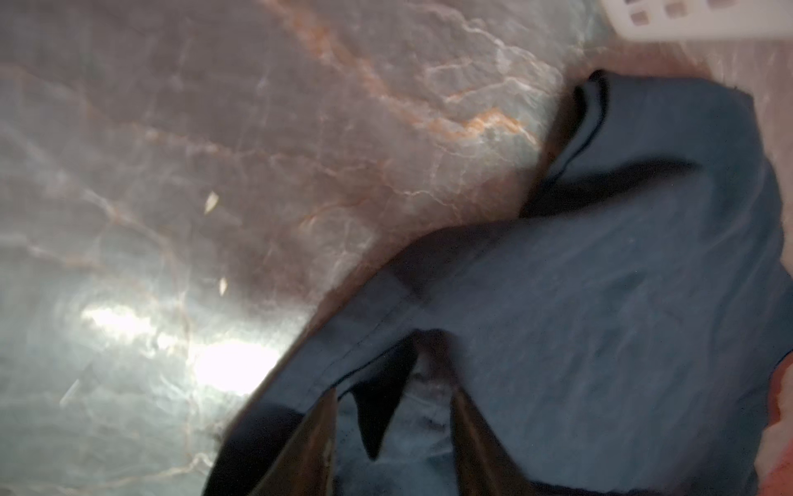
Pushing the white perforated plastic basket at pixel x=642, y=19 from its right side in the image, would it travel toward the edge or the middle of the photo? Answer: the middle
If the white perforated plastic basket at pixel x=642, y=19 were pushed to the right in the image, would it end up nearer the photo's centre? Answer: no
